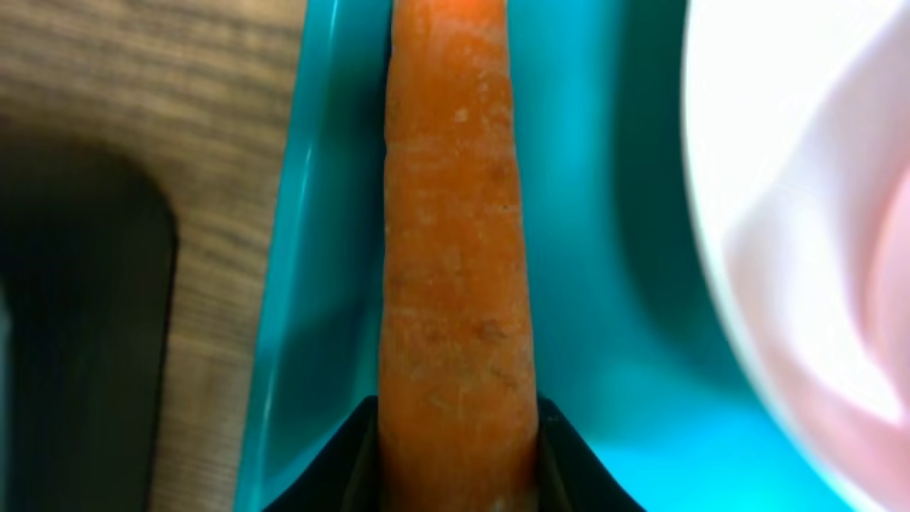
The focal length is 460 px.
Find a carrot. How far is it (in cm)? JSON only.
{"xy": [457, 350], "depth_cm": 6.8}
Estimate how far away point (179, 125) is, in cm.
9.2
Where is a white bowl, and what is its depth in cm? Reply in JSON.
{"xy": [798, 84], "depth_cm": 7.1}
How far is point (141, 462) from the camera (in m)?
0.10
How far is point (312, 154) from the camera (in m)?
0.07
